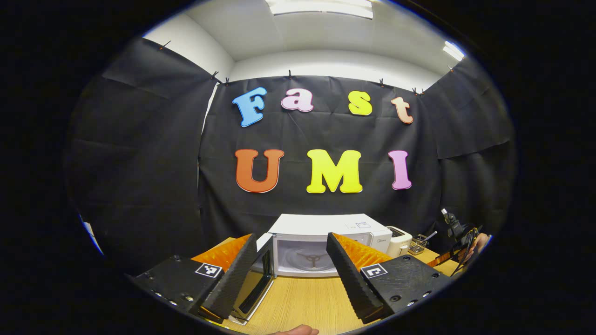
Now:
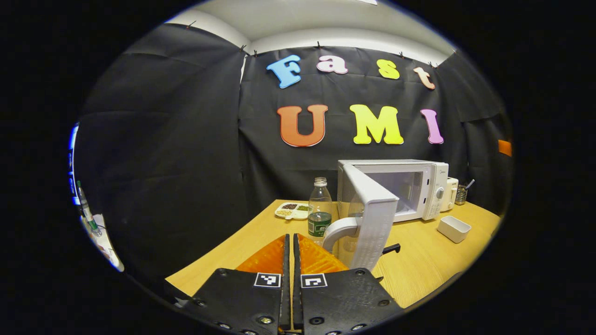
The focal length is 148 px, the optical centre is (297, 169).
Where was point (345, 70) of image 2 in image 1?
[310, 107]
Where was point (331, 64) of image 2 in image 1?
[297, 100]
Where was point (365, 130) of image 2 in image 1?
[320, 179]
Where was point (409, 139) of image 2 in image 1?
[370, 186]
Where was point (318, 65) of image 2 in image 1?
[283, 101]
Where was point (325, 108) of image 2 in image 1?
[281, 153]
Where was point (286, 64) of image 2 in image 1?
[251, 98]
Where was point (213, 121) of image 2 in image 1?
[176, 159]
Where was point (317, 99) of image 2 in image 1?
[275, 142]
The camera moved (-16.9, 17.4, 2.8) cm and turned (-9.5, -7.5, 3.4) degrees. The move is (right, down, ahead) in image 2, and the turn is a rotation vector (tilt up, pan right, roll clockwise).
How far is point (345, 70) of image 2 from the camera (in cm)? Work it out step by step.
In image 1: (310, 107)
Lens distortion: too large to triangulate
Depth ≈ 79.6 cm
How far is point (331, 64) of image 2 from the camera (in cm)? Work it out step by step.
In image 1: (297, 100)
Lens distortion: too large to triangulate
Depth ≈ 81.1 cm
